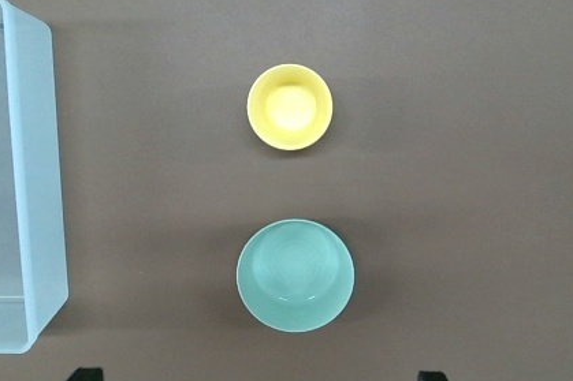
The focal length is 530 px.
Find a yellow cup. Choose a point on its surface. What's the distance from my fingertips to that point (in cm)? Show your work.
Where the fingertips would meet: at (263, 379), depth ≈ 16.4 cm
Yellow cup: at (287, 99), depth ≈ 54.4 cm
Ahead = object depth - fingertip depth = 54.4 - 16.4 = 38.0 cm
Right of the fingertips ≈ 0.1 cm
Down from the fingertips ≈ -14.5 cm
Distance = sqrt(ahead^2 + right^2 + down^2) = sqrt(38.0^2 + 0.1^2 + (-14.5)^2) = 40.7 cm
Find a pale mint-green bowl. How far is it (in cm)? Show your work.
Position in the image: (294, 265)
Edges: (237, 275), (353, 275)
Apparent span = 353 - 237 = 116 px
True span ≈ 12.4 cm
Depth = focal length * true span / apparent span = 530 * 12.4 / 116 = 56.7 cm
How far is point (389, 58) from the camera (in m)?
0.546
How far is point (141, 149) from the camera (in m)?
0.561
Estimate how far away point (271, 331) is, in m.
0.598
